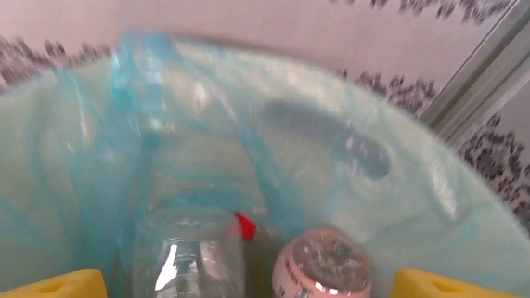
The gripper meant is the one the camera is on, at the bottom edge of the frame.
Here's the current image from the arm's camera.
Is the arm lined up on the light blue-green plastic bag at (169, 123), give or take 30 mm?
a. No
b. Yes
a
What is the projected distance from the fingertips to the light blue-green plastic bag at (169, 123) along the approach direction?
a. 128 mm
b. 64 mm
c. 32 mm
a
